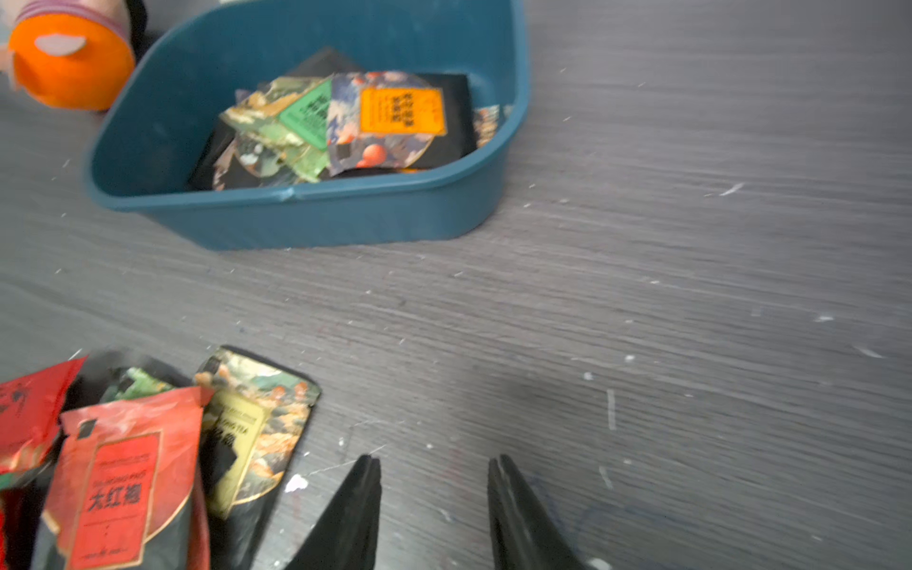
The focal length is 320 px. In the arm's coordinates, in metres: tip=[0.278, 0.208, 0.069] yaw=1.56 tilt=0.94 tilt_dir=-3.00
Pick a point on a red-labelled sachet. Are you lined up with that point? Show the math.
Red-labelled sachet: pixel (118, 473)
Spot straight below the gripper: (470, 465)
Offset right in the picture: about -0.156 m
Offset up in the picture: about -0.006 m
Picture right, in the arm's axes = (cos(yaw), sin(yaw)) = (cos(1.56), sin(1.56)) = (0.011, 1.000)
Picture up, in the arm's axes = (-sin(yaw), cos(yaw)) = (-1.000, 0.011)
Move = offset right * picture right + offset up * picture up = -0.156 * (0.011, 1.000) + (-0.006) * (-1.000, 0.011) = (0.004, -0.156) m
Target = tip + move = (0.278, 0.208) + (0.004, -0.156) = (0.282, 0.052) m
Length of the move = sqrt(0.004^2 + (-0.156)^2) = 0.156 m
Lined up (within 0.02 m)? 0.156 >= 0.02, so no
